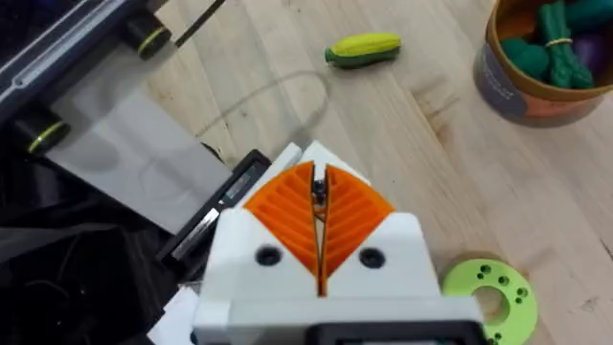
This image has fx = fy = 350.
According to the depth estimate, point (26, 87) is 5.9 inches from the camera.
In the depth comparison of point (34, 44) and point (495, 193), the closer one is point (34, 44).
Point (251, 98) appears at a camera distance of 17.0 inches.
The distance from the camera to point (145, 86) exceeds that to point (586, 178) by 4.5 inches.
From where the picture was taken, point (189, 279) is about 9.1 inches away.
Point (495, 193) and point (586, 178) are 3.4 inches apart.
